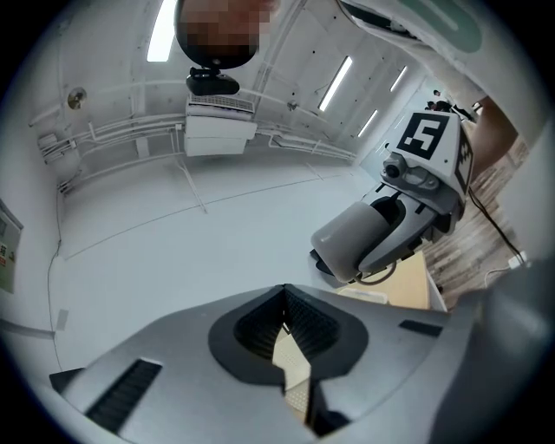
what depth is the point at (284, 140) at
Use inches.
About 80.3in.
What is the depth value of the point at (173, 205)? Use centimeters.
About 110.1cm.
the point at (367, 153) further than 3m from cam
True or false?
True.
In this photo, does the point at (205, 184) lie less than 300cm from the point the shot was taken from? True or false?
True.
